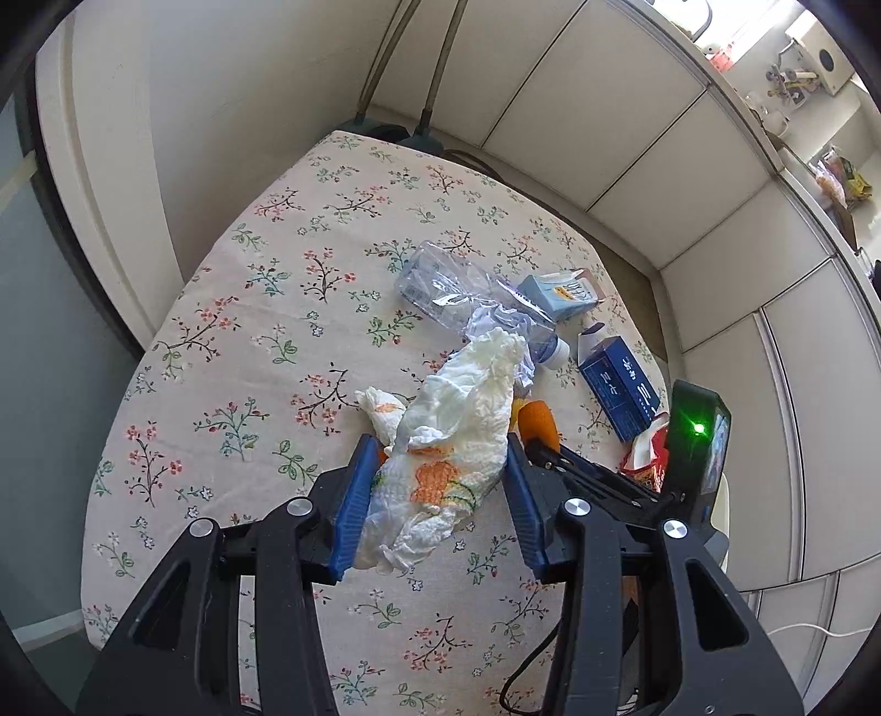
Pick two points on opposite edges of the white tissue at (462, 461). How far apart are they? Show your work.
True size ≈ 3.6 cm
Opposite edges: (396, 434), (498, 476)
Size in pixels = √((498 − 396)² + (476 − 434)²) = 110 px
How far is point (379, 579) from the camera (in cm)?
20.3
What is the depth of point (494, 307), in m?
0.267
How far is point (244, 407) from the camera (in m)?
0.215
